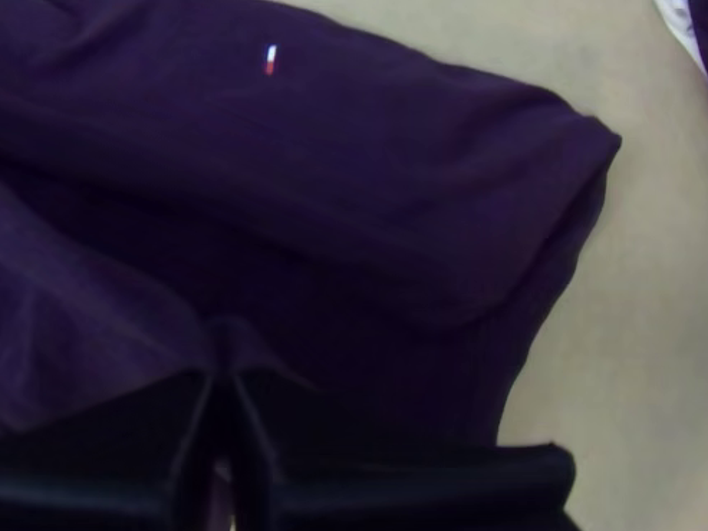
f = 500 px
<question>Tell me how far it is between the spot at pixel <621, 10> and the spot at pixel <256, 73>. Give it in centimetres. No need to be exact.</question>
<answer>Best guess: 20 centimetres.</answer>
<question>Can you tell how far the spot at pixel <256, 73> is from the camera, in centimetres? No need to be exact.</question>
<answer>The camera is 20 centimetres from the spot at pixel <256, 73>.</answer>
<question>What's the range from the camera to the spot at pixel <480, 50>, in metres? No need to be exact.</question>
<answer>About 0.22 metres.</answer>
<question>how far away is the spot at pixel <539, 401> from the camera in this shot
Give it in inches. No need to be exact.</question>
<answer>About 8 inches.</answer>
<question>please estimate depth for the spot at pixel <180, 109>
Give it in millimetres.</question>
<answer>Roughly 199 millimetres.</answer>
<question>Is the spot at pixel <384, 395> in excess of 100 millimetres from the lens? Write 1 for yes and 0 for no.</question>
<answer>1</answer>
